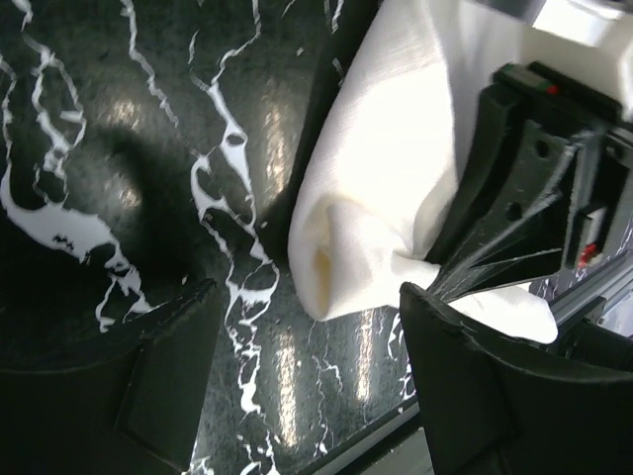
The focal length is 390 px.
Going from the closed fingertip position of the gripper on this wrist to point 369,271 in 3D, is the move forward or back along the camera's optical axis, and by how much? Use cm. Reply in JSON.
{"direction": "forward", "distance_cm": 2.3}

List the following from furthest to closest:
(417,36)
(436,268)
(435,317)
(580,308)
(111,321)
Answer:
(580,308) → (436,268) → (417,36) → (111,321) → (435,317)

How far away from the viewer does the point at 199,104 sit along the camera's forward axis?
0.439 feet

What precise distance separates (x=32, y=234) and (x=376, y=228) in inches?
5.16

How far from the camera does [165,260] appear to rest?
0.469 ft

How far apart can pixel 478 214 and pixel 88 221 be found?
17.8 cm

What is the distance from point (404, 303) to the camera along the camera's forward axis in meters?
0.14

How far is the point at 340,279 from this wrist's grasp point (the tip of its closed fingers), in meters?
0.03

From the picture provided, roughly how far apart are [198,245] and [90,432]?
0.302 ft

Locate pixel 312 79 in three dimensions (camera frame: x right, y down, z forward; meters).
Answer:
(-0.002, -0.066, 0.158)

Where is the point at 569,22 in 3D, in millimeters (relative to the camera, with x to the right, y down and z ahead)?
(81, -70, 122)

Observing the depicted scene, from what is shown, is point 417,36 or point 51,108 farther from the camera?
point 417,36

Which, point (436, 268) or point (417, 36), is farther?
point (436, 268)

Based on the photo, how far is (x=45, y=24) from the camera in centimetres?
10.3

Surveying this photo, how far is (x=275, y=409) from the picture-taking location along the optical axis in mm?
205

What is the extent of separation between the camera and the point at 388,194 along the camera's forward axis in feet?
0.62

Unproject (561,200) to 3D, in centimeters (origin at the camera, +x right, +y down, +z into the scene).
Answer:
(10.9, -1.8, 17.1)

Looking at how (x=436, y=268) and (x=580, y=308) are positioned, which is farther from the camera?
(x=580, y=308)

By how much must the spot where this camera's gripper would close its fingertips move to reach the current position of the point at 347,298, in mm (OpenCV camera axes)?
(15, 6, 23)

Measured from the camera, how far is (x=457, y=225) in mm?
208

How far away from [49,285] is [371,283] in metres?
0.12

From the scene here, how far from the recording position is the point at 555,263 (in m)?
0.21

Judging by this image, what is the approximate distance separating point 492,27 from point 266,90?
0.12 m

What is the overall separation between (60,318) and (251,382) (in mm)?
93

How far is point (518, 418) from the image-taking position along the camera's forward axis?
6.5 cm

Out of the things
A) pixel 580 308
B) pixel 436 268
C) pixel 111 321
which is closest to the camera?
pixel 111 321

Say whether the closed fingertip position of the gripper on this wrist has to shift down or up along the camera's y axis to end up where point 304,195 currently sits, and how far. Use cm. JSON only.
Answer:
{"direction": "up", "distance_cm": 3.9}
